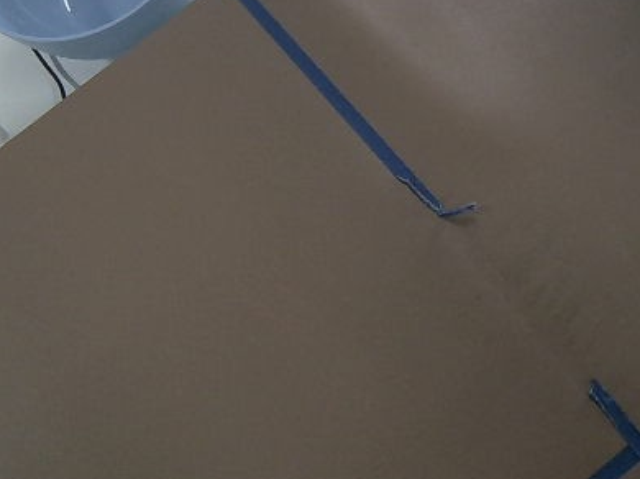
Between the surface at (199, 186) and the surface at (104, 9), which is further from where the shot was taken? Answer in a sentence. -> The surface at (104, 9) is the farther one.
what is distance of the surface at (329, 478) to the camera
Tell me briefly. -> Approximately 0.437 metres.
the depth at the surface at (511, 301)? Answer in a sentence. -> It's roughly 0.441 metres from the lens.
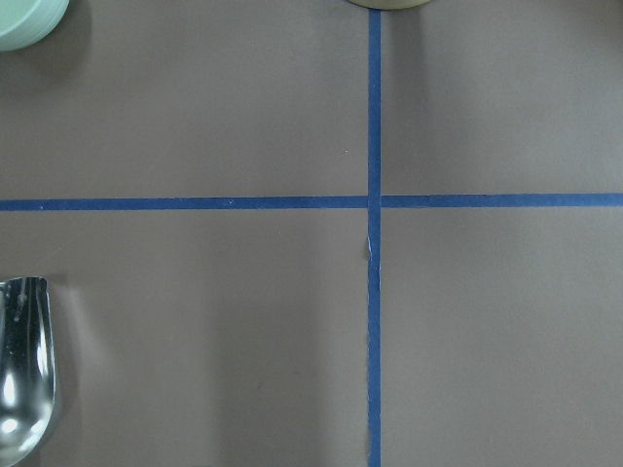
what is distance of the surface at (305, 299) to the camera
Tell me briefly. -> Approximately 0.365 metres.
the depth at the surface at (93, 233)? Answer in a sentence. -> It's roughly 0.386 metres from the lens.
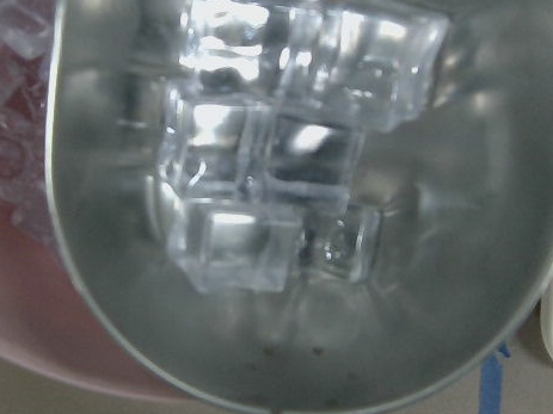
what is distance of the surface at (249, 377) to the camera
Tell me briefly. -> Approximately 0.118 metres.
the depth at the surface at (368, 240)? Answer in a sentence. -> It's roughly 0.130 metres from the lens.
